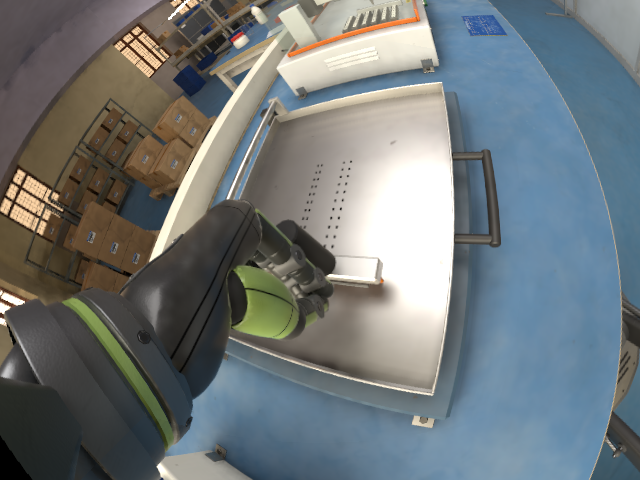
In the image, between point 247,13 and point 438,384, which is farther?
point 247,13

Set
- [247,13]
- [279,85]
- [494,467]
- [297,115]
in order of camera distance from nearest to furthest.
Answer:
1. [494,467]
2. [297,115]
3. [279,85]
4. [247,13]

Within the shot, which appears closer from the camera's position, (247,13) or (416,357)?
(416,357)

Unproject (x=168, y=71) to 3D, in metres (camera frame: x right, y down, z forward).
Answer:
(-4.044, -4.498, 5.027)

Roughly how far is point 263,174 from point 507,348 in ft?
1.362

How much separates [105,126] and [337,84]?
5.023 m

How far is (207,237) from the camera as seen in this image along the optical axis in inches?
3.84

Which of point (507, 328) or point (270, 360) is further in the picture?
point (270, 360)

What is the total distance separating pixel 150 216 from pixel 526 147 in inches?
136.24

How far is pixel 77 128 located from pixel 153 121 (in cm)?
200.5

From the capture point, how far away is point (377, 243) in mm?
262

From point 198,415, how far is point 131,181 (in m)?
5.431

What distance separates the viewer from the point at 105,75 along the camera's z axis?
3.580 m

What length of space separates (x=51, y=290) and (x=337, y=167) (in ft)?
18.408

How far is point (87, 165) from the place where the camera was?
302.0 centimetres

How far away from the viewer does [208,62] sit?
170.53 inches

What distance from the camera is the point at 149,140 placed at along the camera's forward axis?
2320 mm

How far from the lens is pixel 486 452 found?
0.164m

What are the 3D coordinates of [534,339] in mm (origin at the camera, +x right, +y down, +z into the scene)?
(227, 105, 192)

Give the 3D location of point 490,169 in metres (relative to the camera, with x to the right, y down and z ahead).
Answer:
(0.175, -0.072, 0.218)

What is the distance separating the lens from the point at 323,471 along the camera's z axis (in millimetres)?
229

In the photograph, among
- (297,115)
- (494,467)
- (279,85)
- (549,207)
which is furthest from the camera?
(279,85)

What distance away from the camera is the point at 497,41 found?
1.214ft
